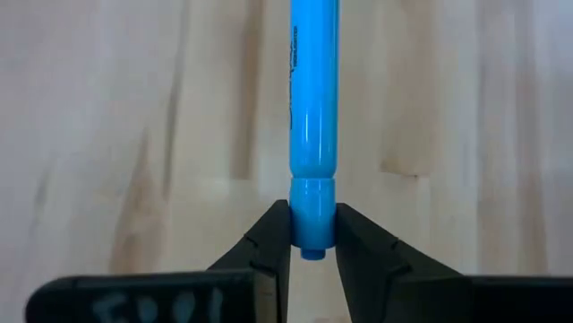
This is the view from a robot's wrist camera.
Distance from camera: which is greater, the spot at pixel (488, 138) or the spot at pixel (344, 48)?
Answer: The spot at pixel (488, 138) is farther.
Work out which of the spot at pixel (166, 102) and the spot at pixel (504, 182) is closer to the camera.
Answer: Looks like the spot at pixel (166, 102).
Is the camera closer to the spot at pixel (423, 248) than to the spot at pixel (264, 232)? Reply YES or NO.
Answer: NO
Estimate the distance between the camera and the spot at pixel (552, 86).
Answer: I'd estimate 25.9 centimetres.
